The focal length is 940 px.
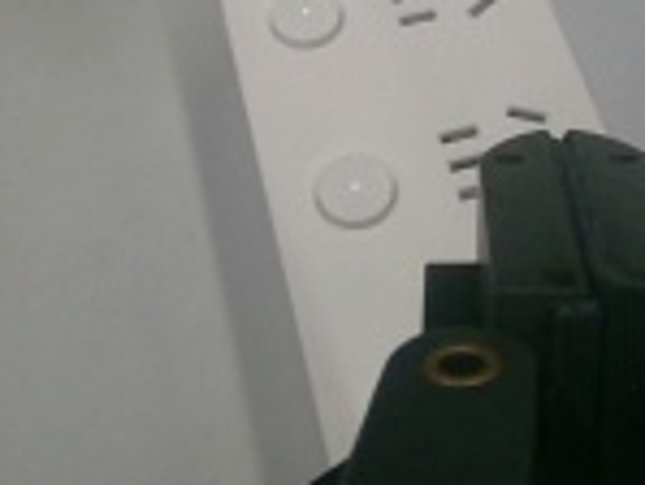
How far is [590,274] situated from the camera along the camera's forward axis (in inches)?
2.92

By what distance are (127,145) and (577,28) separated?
0.114 meters

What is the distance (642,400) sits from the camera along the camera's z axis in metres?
0.073

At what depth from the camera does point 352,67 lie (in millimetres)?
193

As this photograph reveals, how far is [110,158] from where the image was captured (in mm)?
226

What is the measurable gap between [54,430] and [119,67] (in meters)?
0.088

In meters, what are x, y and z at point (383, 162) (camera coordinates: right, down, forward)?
(0.012, -0.016, 0.183)

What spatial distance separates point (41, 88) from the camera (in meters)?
0.235

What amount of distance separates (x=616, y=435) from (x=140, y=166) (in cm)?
16.7

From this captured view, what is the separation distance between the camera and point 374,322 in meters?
0.171

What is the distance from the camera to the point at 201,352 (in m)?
0.205

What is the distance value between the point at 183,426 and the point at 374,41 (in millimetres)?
88

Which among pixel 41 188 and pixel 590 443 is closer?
pixel 590 443

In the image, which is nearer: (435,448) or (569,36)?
(435,448)

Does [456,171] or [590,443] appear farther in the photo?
[456,171]

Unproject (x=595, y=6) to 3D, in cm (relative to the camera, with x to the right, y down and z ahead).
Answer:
(7.0, -6.1, 23.1)

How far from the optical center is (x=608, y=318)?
0.234 ft

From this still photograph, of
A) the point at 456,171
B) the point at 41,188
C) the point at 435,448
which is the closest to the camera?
the point at 435,448

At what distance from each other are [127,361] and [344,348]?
0.188ft

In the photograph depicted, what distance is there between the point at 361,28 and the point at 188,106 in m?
0.053

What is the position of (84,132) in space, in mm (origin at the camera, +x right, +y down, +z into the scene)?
(-55, -27, 229)

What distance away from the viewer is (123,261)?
0.707 ft

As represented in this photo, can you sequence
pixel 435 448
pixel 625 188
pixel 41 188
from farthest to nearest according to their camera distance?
pixel 41 188 > pixel 625 188 > pixel 435 448
